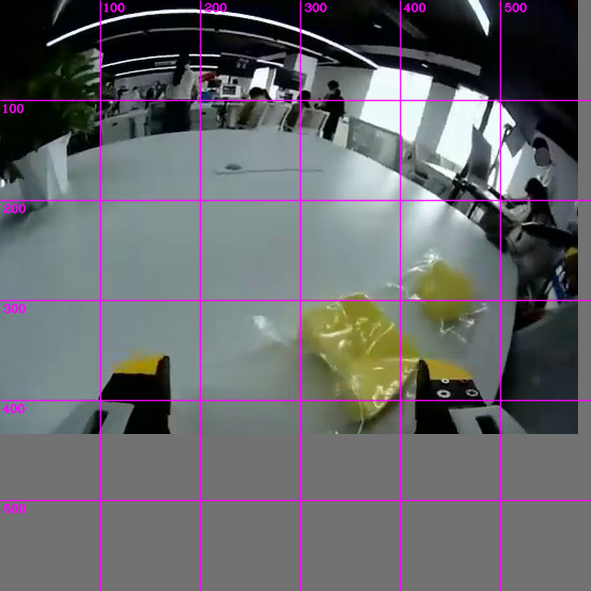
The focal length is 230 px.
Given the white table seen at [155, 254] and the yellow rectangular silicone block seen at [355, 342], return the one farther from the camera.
white table
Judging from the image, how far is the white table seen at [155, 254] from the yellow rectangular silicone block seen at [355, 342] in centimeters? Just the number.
21.4
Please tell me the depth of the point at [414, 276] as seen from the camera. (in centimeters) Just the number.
26.6
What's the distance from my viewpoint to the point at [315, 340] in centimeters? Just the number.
13.5
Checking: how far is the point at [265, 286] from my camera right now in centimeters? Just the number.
20.8
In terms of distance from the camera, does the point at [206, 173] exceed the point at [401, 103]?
No
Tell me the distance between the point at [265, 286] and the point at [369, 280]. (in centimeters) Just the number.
12.2
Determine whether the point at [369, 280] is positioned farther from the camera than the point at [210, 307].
Yes
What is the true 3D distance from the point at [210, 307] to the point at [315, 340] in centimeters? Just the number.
9.4
